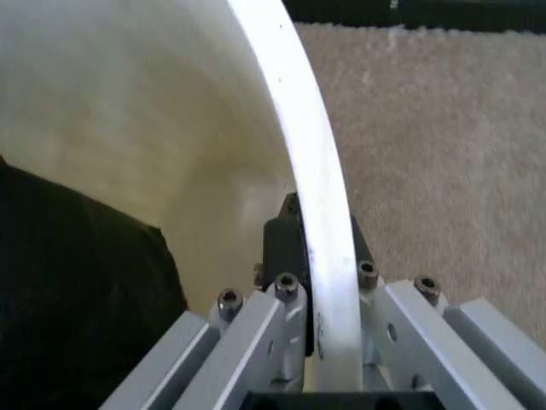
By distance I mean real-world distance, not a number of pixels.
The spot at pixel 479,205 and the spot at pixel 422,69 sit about 0.159 metres from each other.
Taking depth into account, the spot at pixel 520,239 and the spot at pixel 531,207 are 0.034 metres apart.
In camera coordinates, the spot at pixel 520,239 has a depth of 0.350 metres.
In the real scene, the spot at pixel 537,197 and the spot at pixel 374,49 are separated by 0.258 metres, point to point.
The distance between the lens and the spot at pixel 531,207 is 0.350 metres.
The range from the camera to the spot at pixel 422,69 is 0.389 metres.
